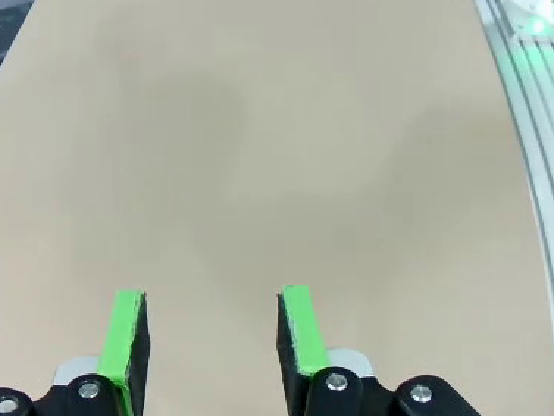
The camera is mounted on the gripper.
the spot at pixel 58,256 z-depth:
17.8 in.
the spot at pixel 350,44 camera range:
22.7 in.
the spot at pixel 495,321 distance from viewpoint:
16.0 in.
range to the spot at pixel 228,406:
15.0 in.
